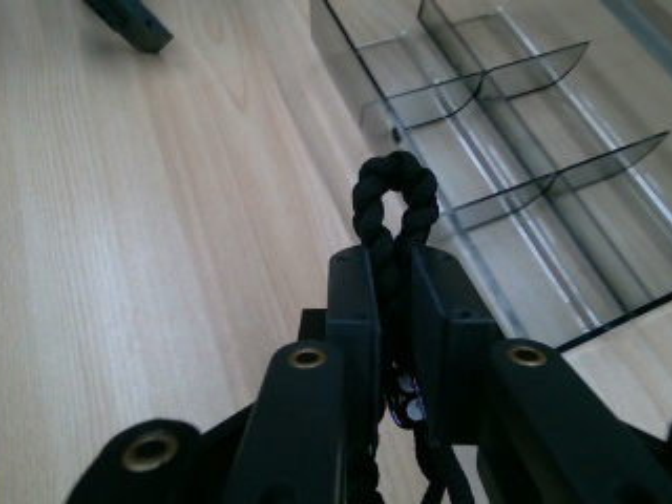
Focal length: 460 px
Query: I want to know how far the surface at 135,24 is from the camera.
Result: 22.2 centimetres
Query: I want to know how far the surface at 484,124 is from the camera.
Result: 22.7 centimetres
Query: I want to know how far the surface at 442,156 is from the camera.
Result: 21.8 centimetres
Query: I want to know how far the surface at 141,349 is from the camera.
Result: 17.5 centimetres
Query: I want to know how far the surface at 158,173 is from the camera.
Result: 21.0 centimetres
